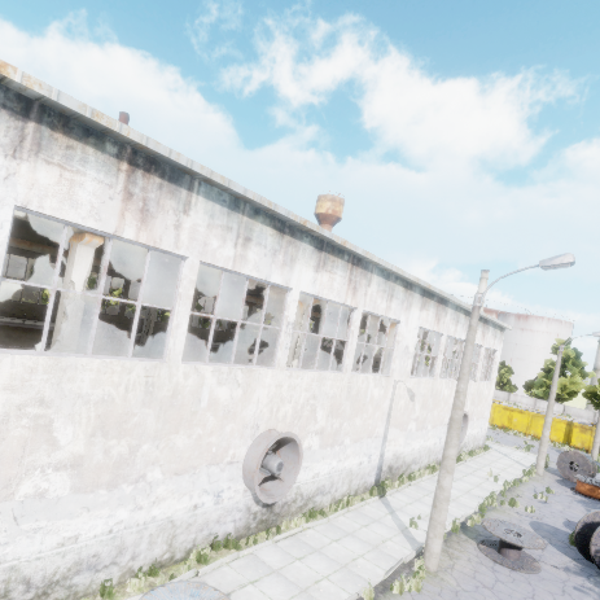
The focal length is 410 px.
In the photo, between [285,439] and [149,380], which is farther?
[285,439]

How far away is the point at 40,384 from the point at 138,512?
4108mm

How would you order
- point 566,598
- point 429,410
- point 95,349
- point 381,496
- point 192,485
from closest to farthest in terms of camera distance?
point 192,485 → point 566,598 → point 381,496 → point 429,410 → point 95,349

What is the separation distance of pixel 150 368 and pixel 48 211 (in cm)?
395

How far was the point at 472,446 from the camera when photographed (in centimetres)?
3108

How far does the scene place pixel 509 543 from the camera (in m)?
14.7

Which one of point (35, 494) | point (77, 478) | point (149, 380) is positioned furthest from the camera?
point (149, 380)

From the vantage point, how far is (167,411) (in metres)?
9.99

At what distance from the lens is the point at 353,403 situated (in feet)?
55.4

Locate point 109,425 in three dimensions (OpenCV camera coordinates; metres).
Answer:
(-4.21, 2.79, 8.85)

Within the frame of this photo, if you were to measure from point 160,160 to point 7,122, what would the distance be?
2.89 metres

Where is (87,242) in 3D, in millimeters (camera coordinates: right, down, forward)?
(-5606, -1469, 10806)

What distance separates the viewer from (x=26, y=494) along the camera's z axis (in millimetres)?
7654

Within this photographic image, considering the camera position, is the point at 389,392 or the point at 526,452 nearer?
the point at 389,392

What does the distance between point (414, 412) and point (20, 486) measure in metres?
18.4

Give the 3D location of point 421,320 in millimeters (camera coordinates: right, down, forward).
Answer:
(6151, 1125, 21295)

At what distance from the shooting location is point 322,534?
13829 millimetres

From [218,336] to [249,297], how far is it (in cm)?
399

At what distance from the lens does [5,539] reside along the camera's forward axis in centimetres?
743

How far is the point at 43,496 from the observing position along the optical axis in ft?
25.9

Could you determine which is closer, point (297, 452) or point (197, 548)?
point (197, 548)

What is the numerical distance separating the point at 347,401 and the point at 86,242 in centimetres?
1100

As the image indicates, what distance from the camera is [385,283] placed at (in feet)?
58.8
